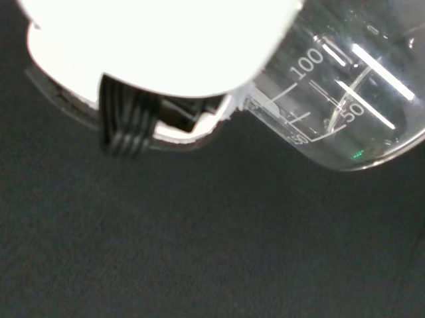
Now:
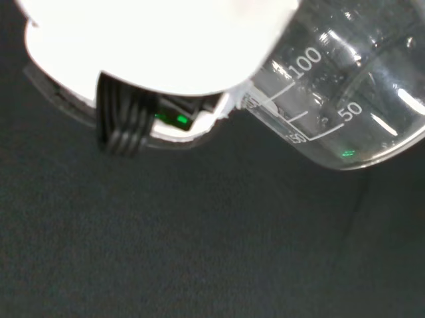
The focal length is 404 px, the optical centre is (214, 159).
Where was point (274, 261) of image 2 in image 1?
[324, 293]
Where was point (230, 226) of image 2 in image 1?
[272, 251]
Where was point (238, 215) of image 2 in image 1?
[280, 240]
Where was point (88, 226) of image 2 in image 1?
[119, 247]
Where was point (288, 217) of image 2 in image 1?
[340, 244]
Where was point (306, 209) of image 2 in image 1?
[361, 235]
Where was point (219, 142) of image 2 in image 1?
[257, 159]
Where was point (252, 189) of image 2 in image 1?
[296, 211]
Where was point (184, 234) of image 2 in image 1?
[220, 258]
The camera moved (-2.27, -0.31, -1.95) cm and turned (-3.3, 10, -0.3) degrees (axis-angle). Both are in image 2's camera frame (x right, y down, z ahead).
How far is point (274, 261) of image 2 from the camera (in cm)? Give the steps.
Match in image 1: (324, 293)
Lens distortion: small
Corrected for the turn = (324, 293) rotated by (3.3, -10, 0.3) degrees = (249, 264)
Disparity in x = 249 − 274 = -25 px
Pixels from centre = 249 − 214 = 35 px
Depth = (focal length × move right − pixels from centre × move ahead) / disparity = (404 × (-2.27) − 35 × (-1.95)) / (-25) = (-917.08 − (-68.25)) / (-25) = -848.83 / (-25) = 34.0 cm
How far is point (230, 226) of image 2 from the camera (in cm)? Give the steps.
Match in image 1: (272, 251)
Lens distortion: small
Corrected for the turn = (272, 251) rotated by (3.3, -10, 0.3) degrees = (200, 226)
Disparity in x = 200 − 230 = -30 px
Pixels from centre = 200 − 214 = -14 px
Depth = (focal length × move right − pixels from centre × move ahead) / disparity = (404 × (-2.27) − (-14) × (-1.95)) / (-30) = (-917.08 − 27.3) / (-30) = -944.38 / (-30) = 31.5 cm
